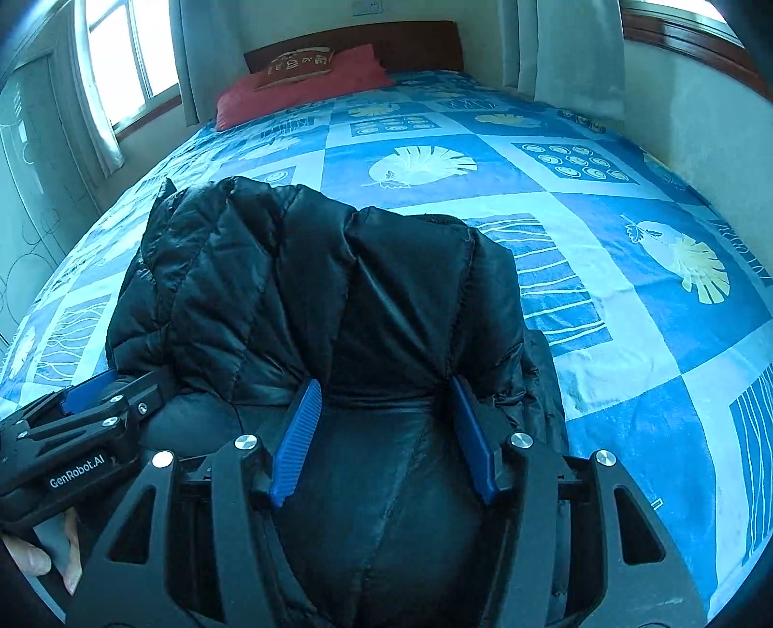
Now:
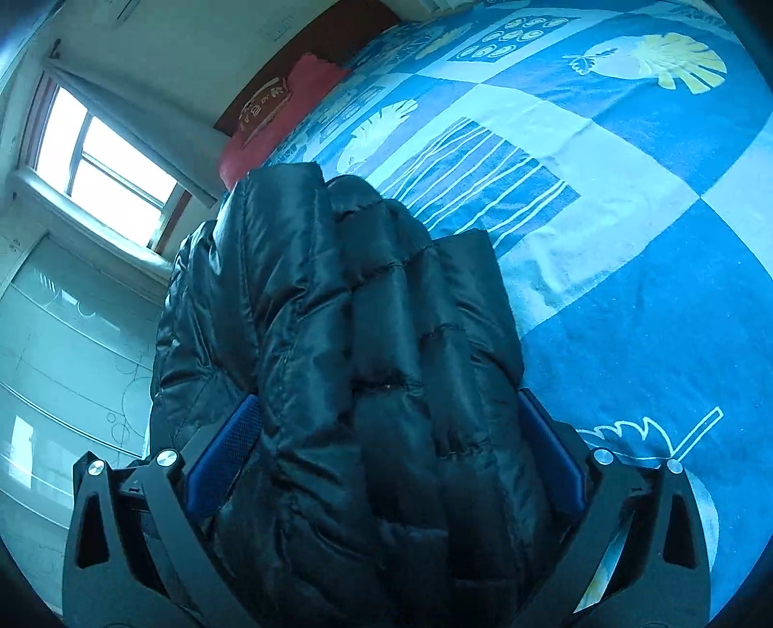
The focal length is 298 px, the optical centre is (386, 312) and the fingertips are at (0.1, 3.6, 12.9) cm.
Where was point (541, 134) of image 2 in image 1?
[596, 275]
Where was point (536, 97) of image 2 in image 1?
[598, 240]
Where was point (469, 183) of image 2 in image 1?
[530, 280]
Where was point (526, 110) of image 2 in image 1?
[588, 246]
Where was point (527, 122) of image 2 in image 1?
[587, 257]
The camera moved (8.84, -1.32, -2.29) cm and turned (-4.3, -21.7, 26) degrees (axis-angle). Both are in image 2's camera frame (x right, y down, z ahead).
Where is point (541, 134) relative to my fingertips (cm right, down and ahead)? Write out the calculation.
Same point in image 1: (596, 275)
Lens distortion: too large to triangulate
Depth ≈ 13.4 cm
Right of the camera ≈ 9.1 cm
Down from the camera ≈ -10.4 cm
Offset = (right, down, depth) - fingertips = (9.1, -10.4, 13.4) - (0.1, 3.6, 12.9) = (9.0, -14.0, 0.5) cm
Between the fingers? no
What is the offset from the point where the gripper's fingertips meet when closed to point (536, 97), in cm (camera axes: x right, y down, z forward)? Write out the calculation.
Same point in image 1: (598, 240)
Lens distortion: too large to triangulate
Depth ≈ 14.8 cm
Right of the camera ≈ 10.5 cm
Down from the camera ≈ -15.1 cm
Offset = (right, down, depth) - fingertips = (10.5, -15.1, 14.8) - (0.1, 3.6, 12.9) = (10.4, -18.7, 1.9) cm
Between the fingers? no
